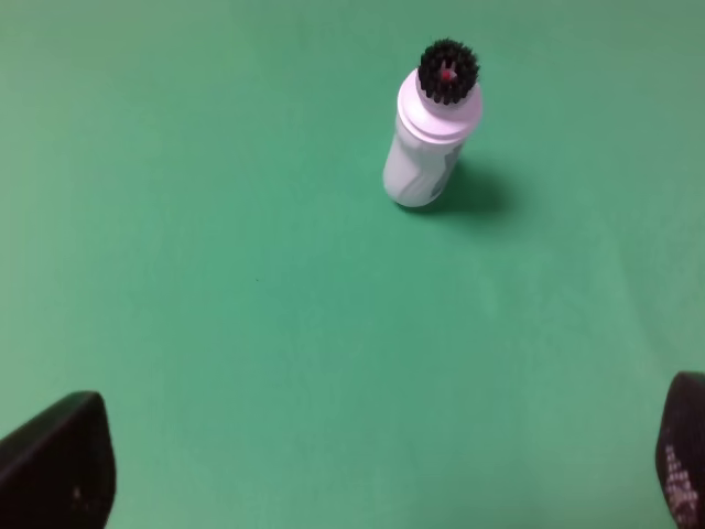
Input: the depth at the bottle near (426,148)?
Output: 32.7 centimeters.
Input: the depth at the surface at (627,114)?
Output: 45.0 centimeters.
Input: the depth at the surface at (129,58)?
Output: 44.6 centimeters.
Input: the depth at the surface at (553,204)?
Output: 43.6 centimeters.
